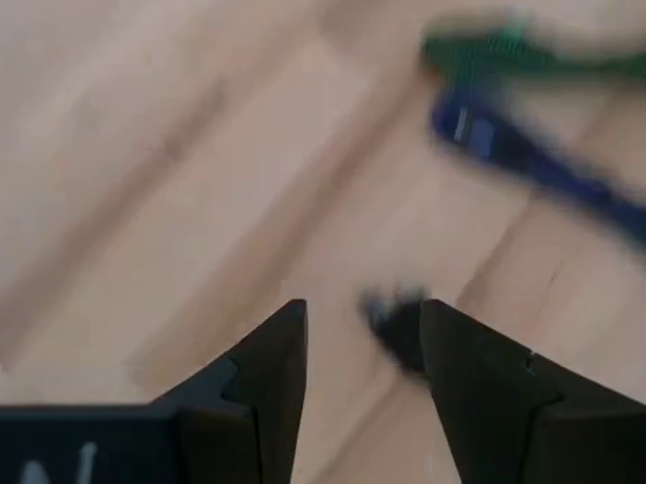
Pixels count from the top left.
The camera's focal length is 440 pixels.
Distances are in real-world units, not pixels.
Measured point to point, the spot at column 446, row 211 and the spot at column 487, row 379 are 13.9 centimetres apart.
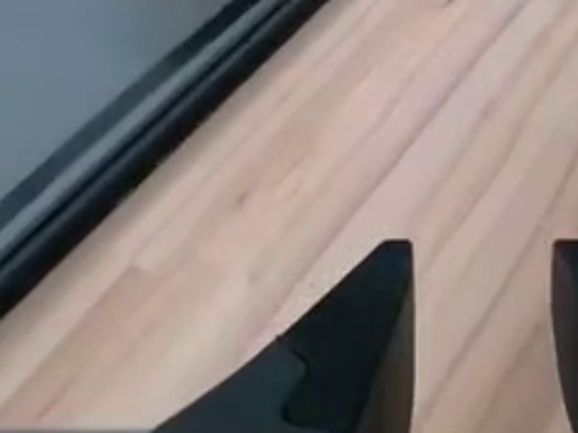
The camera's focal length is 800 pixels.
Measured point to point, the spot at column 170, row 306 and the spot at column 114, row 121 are 163.9 centimetres apart.
